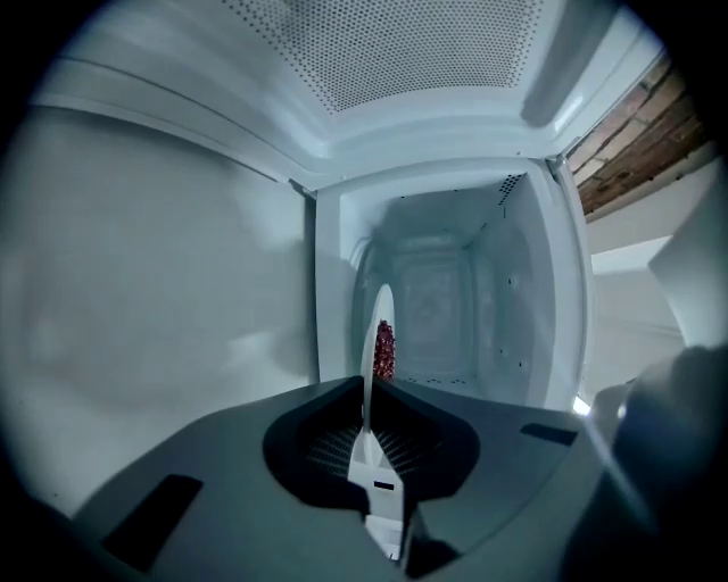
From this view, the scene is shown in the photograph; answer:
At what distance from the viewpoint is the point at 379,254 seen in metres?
0.261

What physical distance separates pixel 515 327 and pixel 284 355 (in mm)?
282

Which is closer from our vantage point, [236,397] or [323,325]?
[236,397]

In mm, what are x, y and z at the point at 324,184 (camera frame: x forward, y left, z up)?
(143, 36, 102)

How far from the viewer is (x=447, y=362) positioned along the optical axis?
34.7 cm

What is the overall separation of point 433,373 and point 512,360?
0.190 metres

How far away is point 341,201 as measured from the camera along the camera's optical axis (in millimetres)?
153

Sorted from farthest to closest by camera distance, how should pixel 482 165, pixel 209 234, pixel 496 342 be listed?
pixel 496 342 → pixel 482 165 → pixel 209 234

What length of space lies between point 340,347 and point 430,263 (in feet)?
0.974

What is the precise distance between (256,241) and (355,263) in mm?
92

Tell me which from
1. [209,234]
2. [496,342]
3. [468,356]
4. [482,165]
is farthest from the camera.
[468,356]

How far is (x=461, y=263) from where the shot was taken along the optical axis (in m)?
0.341

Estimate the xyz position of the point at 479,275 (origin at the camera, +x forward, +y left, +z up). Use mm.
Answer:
(293, -223, 34)

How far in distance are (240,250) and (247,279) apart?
0.067ft

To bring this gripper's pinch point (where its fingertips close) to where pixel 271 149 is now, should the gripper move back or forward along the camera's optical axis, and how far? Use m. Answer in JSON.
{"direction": "back", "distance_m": 0.022}

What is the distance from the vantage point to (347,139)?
0.308 ft

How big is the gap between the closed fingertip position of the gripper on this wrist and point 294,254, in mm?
124

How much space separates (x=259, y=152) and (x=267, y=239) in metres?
0.065

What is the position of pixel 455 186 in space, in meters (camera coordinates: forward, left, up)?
(0.136, -0.087, 0.101)

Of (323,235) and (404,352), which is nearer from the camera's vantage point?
(323,235)

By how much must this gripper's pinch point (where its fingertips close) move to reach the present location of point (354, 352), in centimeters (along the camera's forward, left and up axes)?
(4.9, 1.7, -0.4)

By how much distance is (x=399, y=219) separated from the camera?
23.5 centimetres

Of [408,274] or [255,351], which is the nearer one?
[255,351]

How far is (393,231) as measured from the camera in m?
0.275

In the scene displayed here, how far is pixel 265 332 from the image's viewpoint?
120mm

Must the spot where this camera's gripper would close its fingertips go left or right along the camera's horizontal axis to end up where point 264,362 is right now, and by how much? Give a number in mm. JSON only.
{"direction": "left", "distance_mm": 84}

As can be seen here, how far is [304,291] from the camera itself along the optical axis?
0.540 ft
